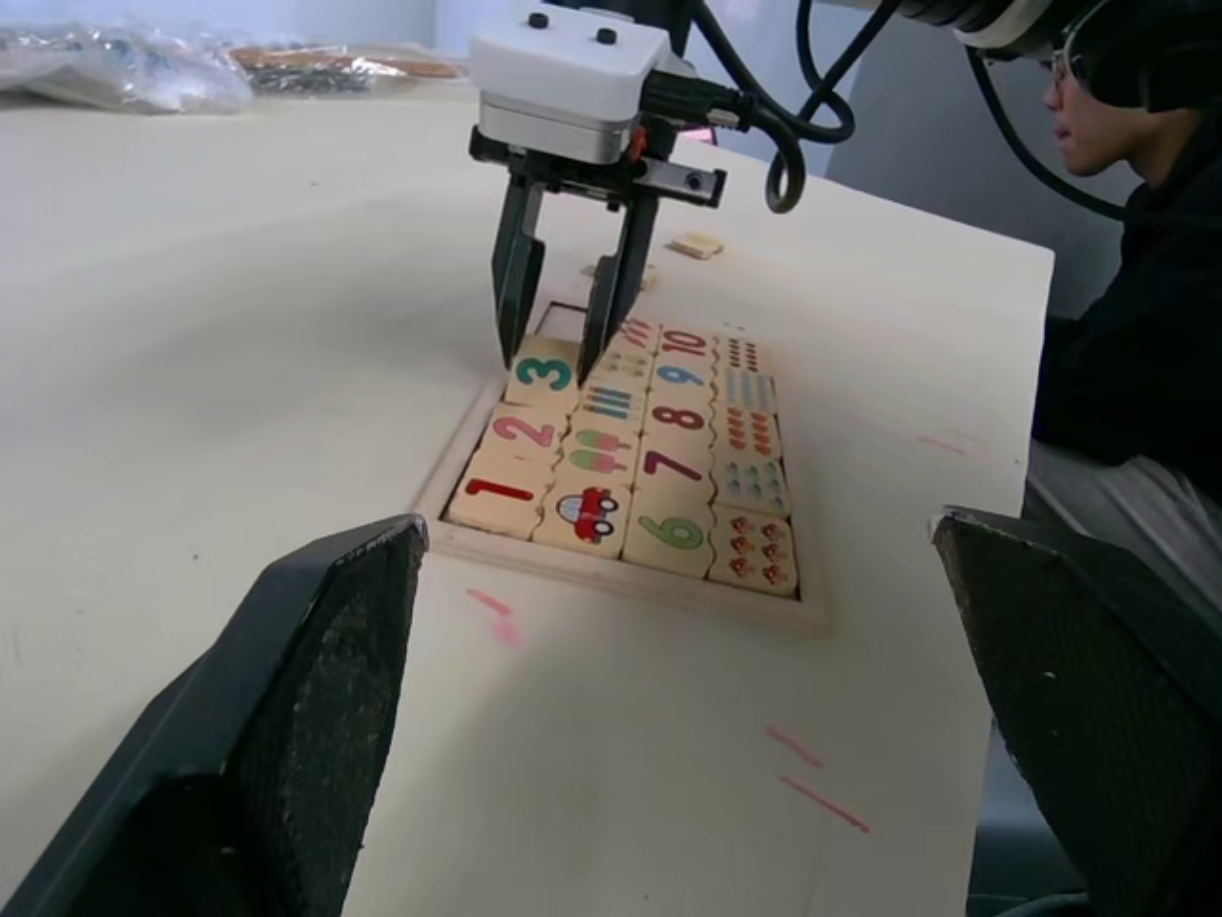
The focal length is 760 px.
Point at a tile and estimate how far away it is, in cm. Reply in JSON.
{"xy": [753, 545], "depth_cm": 24.6}
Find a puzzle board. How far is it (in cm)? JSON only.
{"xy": [642, 482], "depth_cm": 26.2}
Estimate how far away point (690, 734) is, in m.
0.184
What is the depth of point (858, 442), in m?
0.326
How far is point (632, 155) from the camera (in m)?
0.257
